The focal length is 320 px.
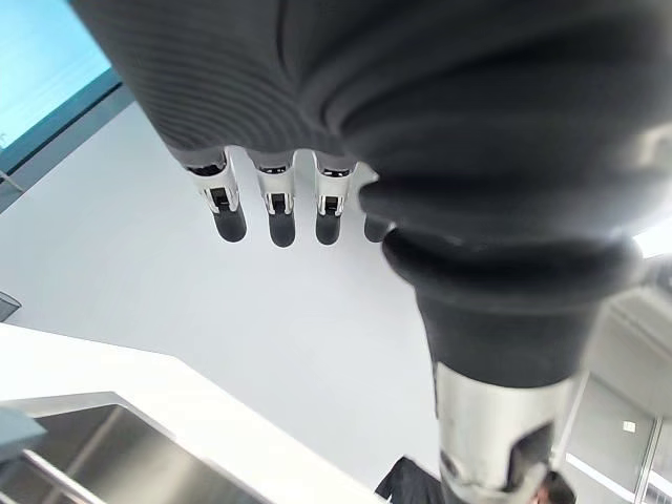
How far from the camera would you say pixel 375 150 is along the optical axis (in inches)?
2.51

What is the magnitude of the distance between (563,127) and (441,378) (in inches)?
3.73

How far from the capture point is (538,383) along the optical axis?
0.096 metres

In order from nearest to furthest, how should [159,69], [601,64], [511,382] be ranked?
[601,64] < [159,69] < [511,382]

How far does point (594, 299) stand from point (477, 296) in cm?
2.2

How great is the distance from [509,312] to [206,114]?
8.5 centimetres

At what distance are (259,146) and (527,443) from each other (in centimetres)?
14.5

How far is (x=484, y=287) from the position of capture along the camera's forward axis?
0.065 meters

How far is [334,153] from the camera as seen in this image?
101 mm

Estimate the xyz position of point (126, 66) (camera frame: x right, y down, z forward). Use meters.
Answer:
(-0.045, -0.040, 0.065)

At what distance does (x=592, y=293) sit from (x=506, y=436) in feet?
0.278

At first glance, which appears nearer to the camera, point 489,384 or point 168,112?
point 168,112

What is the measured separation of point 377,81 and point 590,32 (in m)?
0.028

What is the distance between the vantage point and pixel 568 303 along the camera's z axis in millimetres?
63

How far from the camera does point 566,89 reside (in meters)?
0.041

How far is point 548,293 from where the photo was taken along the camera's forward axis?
0.200ft

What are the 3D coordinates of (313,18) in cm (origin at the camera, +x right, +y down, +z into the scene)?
(-0.5, -3.6, 4.7)

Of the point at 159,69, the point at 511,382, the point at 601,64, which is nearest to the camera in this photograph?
the point at 601,64

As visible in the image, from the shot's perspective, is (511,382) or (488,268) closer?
(488,268)

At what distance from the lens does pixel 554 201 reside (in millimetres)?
51

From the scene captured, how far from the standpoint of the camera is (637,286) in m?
0.061

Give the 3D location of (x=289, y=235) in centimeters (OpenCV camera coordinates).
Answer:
(-4.0, -1.8, 22.4)

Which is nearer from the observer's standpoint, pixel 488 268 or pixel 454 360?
pixel 488 268
